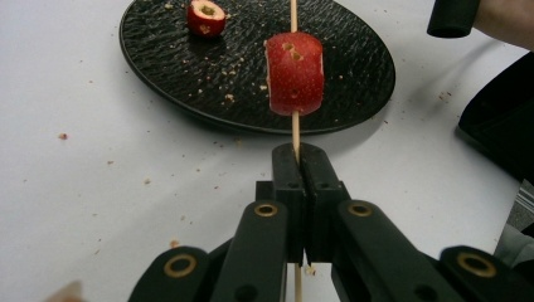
Left/right direction to push the black textured plate @ (207, 73) to the red fruit slice @ (295, 77): right.
toward the red fruit slice @ (295, 77), the camera-relative depth direction for the black textured plate @ (207, 73): closer
